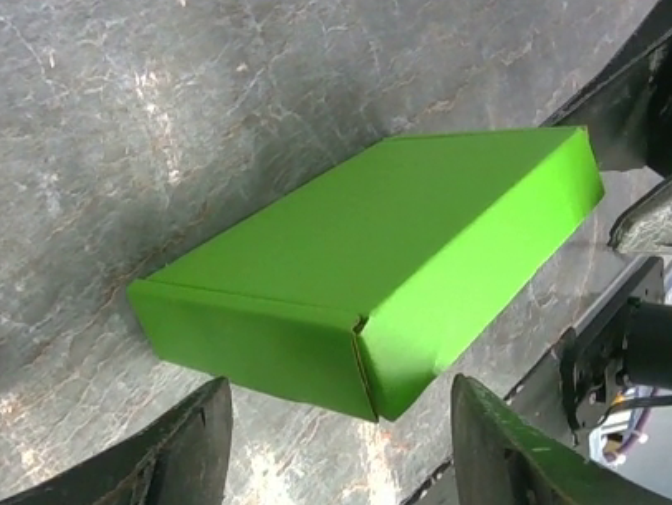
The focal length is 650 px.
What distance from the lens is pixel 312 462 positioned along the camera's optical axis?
240 millimetres

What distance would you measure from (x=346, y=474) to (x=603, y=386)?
0.251m

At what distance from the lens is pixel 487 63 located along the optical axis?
1.043 ft

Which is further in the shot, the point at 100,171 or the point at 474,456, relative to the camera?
the point at 100,171

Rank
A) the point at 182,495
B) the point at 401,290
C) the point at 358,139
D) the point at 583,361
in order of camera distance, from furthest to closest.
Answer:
the point at 583,361 > the point at 358,139 > the point at 401,290 > the point at 182,495

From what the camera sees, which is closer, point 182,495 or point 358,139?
point 182,495

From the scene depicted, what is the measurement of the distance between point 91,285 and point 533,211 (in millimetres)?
121

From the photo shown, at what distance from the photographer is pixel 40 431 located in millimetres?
162

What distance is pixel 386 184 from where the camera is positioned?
7.95 inches

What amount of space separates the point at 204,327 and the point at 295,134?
88 mm

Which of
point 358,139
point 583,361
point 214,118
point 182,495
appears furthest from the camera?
point 583,361

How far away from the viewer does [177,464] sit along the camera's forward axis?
9.9 cm

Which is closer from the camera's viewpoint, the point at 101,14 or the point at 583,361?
the point at 101,14

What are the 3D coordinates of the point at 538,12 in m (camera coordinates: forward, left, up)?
(0.356, -0.109, 0.128)

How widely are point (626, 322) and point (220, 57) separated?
14.70 inches

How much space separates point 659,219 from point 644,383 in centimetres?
30.9

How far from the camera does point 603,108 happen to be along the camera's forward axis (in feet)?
0.754

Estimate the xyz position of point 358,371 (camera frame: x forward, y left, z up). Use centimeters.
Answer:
(13.1, -0.5, -2.4)

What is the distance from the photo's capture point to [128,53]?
17.6cm

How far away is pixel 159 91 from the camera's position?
0.184 m

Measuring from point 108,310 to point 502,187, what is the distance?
111 millimetres

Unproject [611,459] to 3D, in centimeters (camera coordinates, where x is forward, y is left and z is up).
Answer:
(50.0, -22.0, -16.5)

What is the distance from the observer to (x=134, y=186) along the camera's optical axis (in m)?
0.180
